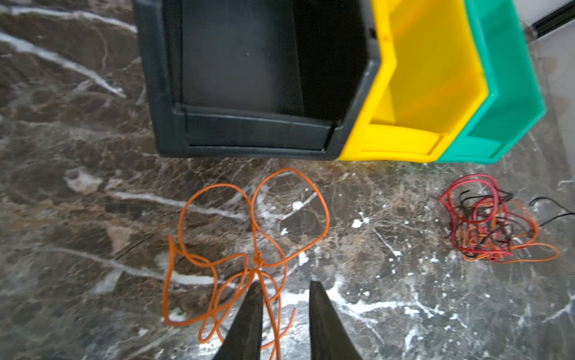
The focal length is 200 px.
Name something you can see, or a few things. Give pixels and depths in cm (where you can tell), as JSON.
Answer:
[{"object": "black bin", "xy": [258, 133], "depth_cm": 12.4}, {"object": "green bin", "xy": [485, 149], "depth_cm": 22.9}, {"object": "single orange cable", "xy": [258, 258]}, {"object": "yellow bin", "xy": [401, 143], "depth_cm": 17.3}]

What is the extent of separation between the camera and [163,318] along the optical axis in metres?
0.121

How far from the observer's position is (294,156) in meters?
0.141

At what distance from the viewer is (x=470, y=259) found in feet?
0.816

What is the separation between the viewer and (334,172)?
0.189 m

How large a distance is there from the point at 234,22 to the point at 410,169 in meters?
0.228

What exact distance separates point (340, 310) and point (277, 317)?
0.057m

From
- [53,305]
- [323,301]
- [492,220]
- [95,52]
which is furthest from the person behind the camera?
[492,220]

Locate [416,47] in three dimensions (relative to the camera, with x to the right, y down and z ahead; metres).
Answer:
(0.138, -0.130, 0.210)

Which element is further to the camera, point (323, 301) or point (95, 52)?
point (95, 52)

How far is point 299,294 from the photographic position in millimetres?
156

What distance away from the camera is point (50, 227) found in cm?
10.9

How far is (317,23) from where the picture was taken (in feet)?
0.535

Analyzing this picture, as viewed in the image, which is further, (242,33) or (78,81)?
(242,33)

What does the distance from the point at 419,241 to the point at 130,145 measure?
0.896 feet

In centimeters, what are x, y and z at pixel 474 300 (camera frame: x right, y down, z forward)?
(22.7, 13.4, 23.9)

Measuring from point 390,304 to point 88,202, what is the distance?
246mm

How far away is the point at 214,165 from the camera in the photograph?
0.483 ft
